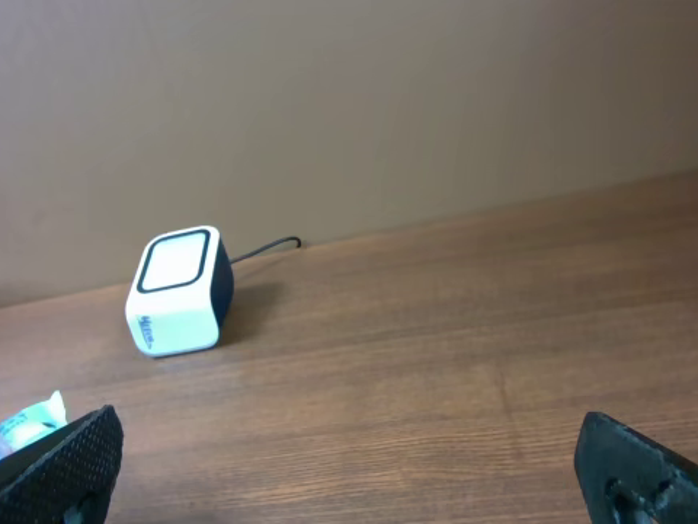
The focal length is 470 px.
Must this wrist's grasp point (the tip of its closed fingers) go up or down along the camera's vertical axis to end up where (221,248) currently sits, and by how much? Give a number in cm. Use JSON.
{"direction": "up", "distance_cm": 5.0}

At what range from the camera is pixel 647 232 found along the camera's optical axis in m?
0.479

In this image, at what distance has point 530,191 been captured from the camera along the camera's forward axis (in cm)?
59.4

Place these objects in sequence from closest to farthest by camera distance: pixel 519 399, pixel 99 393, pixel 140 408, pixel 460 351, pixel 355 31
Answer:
pixel 519 399 < pixel 460 351 < pixel 140 408 < pixel 99 393 < pixel 355 31

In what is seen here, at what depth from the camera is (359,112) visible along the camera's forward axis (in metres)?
0.556

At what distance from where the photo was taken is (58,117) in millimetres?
568

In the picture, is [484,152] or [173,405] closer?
[173,405]

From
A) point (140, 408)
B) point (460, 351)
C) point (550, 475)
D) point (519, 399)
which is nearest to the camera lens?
point (550, 475)

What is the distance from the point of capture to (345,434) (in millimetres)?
335

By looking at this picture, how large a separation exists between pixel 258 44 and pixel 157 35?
11.2 centimetres

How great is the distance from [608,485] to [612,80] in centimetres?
56.9

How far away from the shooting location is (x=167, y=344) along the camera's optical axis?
0.466 metres

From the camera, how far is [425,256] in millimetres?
538

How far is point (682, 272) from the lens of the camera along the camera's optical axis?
0.407 metres

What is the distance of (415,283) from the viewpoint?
0.491m

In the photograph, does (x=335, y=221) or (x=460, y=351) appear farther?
(x=335, y=221)

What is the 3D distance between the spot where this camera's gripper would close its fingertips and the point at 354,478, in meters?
0.230

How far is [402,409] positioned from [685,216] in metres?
0.378

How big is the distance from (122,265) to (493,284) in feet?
1.644

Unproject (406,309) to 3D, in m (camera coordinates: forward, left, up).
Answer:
(0.454, -0.055, -0.045)

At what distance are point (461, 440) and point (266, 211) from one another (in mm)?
403

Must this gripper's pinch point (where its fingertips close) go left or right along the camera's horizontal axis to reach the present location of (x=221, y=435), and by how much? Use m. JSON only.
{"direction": "left", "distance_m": 0.097}

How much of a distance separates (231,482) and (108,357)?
0.256 meters

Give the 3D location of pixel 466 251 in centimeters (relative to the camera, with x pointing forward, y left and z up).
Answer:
(52.7, -13.1, 1.2)

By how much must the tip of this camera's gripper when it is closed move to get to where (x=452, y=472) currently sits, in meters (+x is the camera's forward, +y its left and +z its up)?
(0.194, -0.064, -0.094)

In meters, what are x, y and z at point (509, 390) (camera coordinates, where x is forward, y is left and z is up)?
(0.335, -0.114, -0.092)
